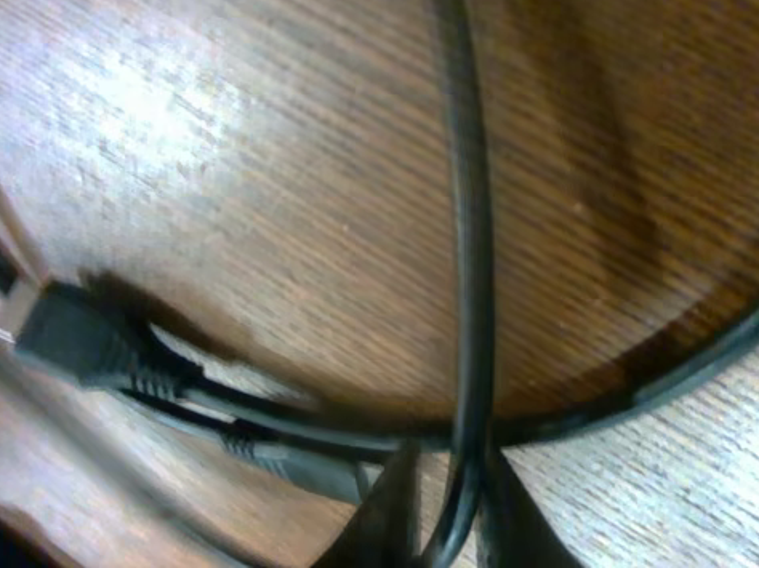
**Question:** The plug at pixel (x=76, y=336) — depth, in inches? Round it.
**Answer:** The estimated depth of the plug at pixel (x=76, y=336) from the camera is 5 inches.

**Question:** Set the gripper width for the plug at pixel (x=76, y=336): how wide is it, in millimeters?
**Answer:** The estimated width of the plug at pixel (x=76, y=336) is 20 millimeters.

